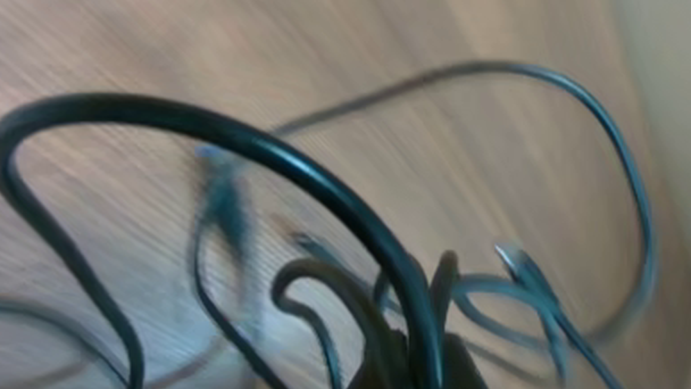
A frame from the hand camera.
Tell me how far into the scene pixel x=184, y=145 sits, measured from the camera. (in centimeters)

Approx. 23.1 cm.

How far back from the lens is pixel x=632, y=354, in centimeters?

Approx. 64.4 cm.

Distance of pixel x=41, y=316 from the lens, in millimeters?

Approx. 205 mm.

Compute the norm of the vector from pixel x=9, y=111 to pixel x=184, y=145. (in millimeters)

Approx. 58 mm.

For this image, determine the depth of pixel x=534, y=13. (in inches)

Approx. 15.9 in.

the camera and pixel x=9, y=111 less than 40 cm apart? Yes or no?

Yes.

